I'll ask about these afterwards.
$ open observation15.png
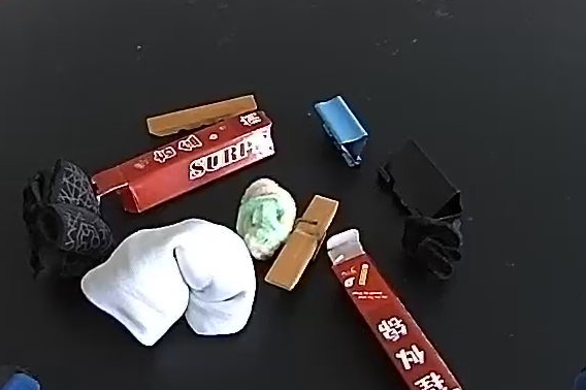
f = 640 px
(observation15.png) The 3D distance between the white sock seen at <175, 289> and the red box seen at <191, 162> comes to 86 mm.
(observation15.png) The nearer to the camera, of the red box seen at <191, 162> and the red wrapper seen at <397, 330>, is the red wrapper.
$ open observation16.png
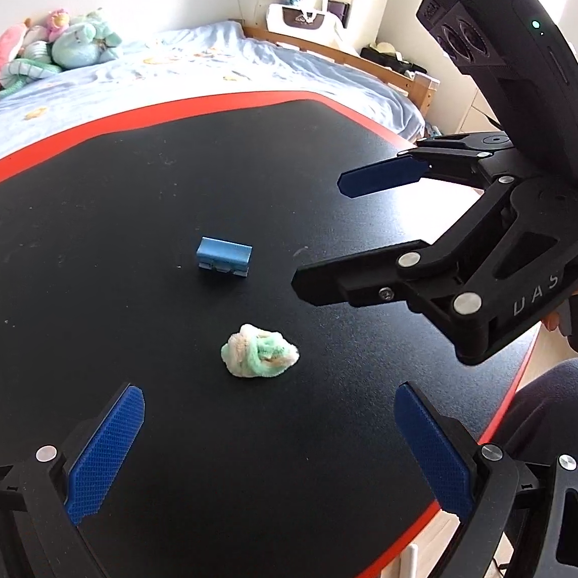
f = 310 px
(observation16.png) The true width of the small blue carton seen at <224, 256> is 21 mm.
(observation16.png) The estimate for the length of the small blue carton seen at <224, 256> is 33 mm.
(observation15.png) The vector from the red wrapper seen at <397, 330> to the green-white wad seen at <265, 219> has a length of 76 mm.
